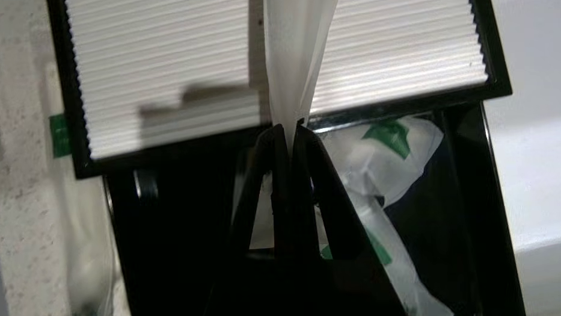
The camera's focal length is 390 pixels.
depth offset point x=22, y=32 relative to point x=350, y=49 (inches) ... 2.7
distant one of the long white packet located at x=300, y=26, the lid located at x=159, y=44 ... lid
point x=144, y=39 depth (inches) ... 7.6
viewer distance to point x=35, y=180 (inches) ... 10.1
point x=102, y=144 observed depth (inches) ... 7.5
